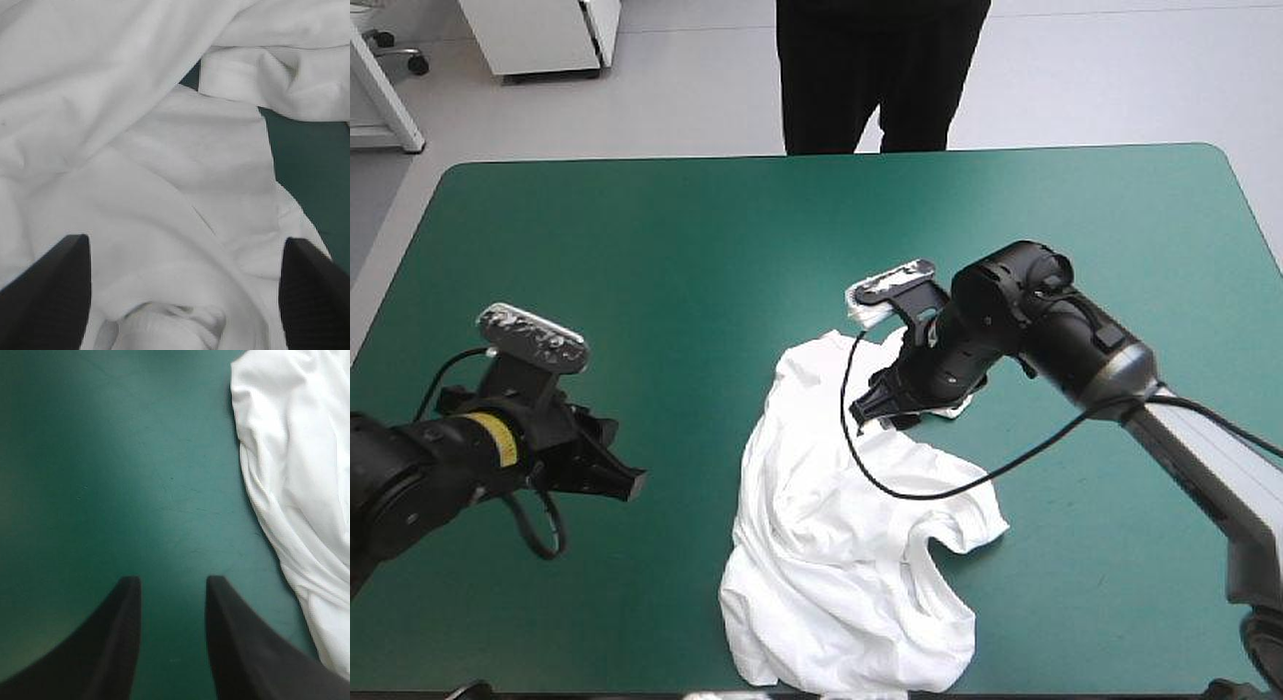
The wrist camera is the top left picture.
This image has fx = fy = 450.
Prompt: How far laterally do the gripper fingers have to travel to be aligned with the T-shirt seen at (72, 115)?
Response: 6.2 cm to the left.

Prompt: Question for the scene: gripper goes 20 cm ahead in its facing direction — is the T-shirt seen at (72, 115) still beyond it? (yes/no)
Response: No.

